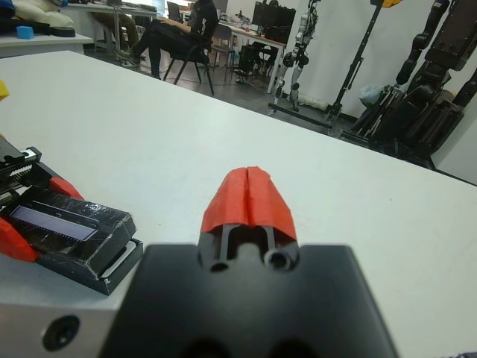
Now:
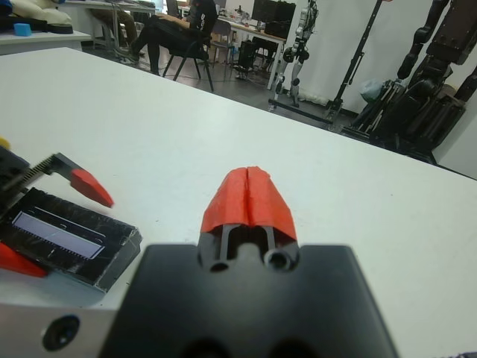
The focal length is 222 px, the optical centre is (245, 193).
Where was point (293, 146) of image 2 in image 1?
[292, 150]
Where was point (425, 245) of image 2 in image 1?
[423, 250]
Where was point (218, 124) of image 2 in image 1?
[218, 127]
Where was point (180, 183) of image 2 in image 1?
[179, 186]
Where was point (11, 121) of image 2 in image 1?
[11, 122]
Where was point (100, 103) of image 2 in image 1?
[100, 105]
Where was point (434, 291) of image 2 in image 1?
[433, 296]
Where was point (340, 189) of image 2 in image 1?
[339, 193]
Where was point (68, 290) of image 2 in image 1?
[65, 292]
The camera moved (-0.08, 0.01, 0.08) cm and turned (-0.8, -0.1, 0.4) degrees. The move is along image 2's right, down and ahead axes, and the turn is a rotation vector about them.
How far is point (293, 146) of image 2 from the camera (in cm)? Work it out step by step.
Match in image 1: (292, 150)
Lens distortion: small
Corrected for the turn = (292, 150) rotated by (0.8, 0.1, -0.4) degrees = (292, 146)
Disparity in x = 292 − 293 = -1 px, too small to triangulate
Estimated depth ≈ 48.4 cm
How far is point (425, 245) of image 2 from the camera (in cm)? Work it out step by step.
Match in image 1: (423, 250)
Lens distortion: small
Corrected for the turn = (423, 250) rotated by (0.8, 0.1, -0.4) degrees = (423, 246)
Disparity in x = 423 − 425 = -2 px, too small to triangulate
Estimated depth ≈ 32.7 cm
